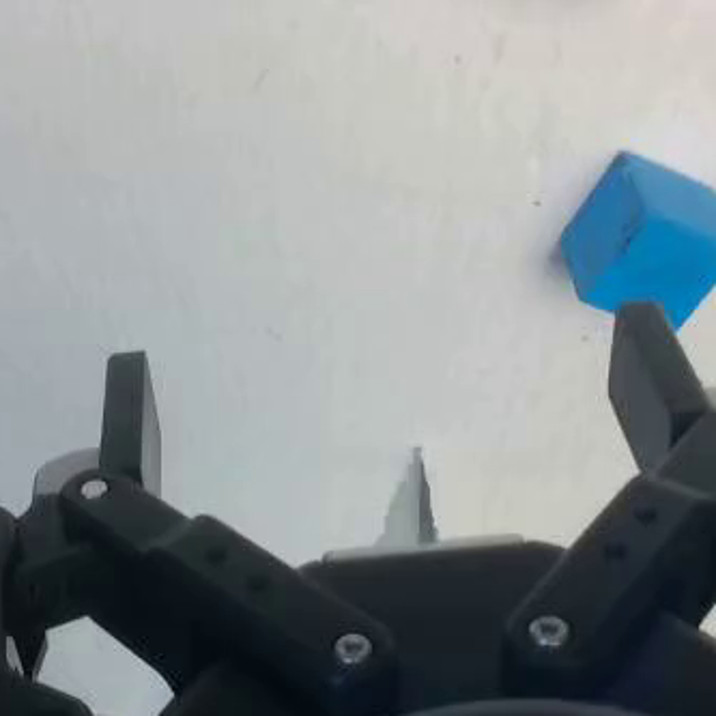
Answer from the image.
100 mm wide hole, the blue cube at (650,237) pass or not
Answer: Yes.
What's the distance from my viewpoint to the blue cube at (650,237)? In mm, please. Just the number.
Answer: 541
